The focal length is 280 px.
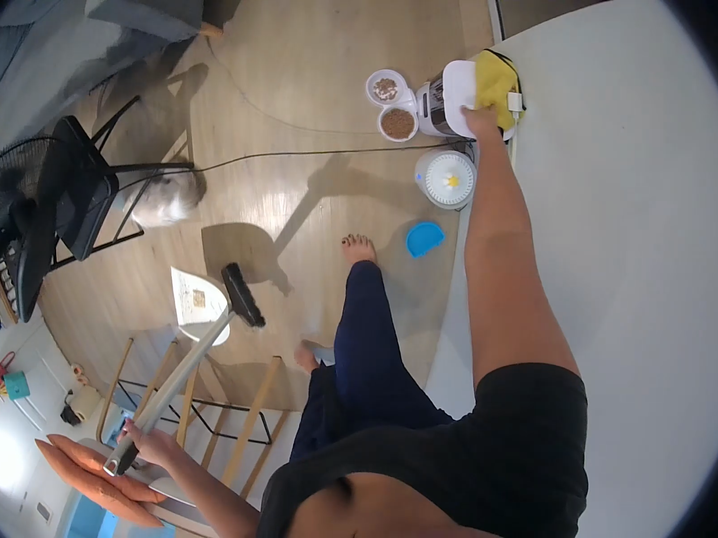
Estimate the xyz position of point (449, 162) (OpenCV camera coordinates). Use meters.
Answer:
(0.278, -0.323, 0.763)

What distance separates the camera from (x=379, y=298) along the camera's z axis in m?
0.821

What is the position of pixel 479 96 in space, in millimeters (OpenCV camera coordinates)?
(261, -359, 455)

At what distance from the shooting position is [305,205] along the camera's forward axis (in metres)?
0.970

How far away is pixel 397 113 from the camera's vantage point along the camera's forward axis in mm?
790

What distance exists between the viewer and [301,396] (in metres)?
1.392

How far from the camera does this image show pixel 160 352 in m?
1.314

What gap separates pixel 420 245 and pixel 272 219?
0.550 metres

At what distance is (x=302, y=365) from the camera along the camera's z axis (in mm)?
1271

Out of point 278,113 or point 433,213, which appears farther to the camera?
point 433,213

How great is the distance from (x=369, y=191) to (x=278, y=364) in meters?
0.956

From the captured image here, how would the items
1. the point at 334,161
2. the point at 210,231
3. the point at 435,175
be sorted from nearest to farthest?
the point at 435,175, the point at 334,161, the point at 210,231

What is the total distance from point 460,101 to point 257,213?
78.1 cm

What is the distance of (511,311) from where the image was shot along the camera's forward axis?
0.212 meters

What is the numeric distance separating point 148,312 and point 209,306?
710 millimetres

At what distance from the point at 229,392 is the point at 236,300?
929mm

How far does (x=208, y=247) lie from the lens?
1019mm

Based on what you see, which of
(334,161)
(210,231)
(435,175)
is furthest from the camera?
(210,231)

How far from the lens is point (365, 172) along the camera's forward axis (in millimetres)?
908

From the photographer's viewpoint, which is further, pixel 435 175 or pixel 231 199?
pixel 231 199

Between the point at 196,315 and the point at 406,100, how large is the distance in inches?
40.39

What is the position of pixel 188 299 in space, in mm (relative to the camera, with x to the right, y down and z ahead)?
(-613, 111, 853)
